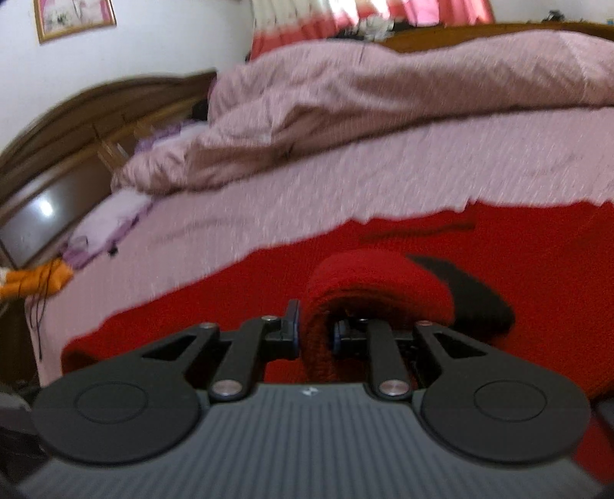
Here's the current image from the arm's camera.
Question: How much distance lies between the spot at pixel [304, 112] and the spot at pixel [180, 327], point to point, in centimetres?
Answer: 50.7

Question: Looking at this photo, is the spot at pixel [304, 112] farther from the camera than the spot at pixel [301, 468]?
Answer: yes

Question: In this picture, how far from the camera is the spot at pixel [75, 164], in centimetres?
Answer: 95.1

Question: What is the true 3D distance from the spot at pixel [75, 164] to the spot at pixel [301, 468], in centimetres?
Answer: 146.8

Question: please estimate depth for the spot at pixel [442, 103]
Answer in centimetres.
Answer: 52.1

